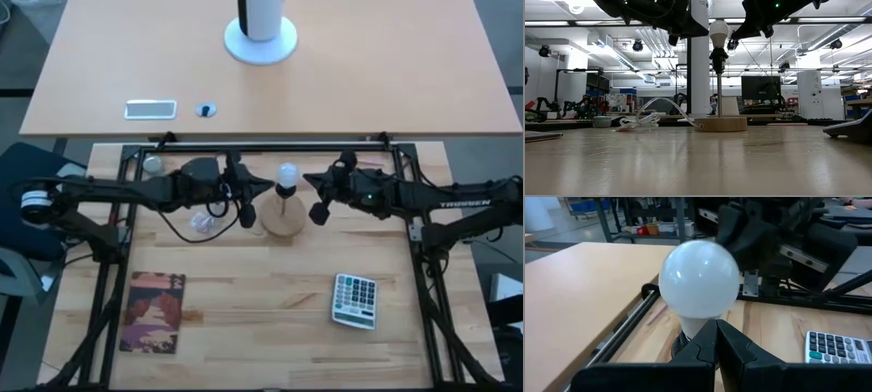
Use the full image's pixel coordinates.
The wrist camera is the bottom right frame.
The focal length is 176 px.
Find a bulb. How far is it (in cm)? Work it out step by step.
Pixel: (698, 278)
Edges: (671, 251), (722, 314)
Span in the image = √((722 - 671)² + (314 - 251)²) = 81 px
Real span ≈ 5.9 cm
Depth = focal length · real span / span in the image = 176 · 5.9 / 81 = 12.8 cm
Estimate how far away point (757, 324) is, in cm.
47.6
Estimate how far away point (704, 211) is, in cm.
22.5
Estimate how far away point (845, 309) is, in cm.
50.0
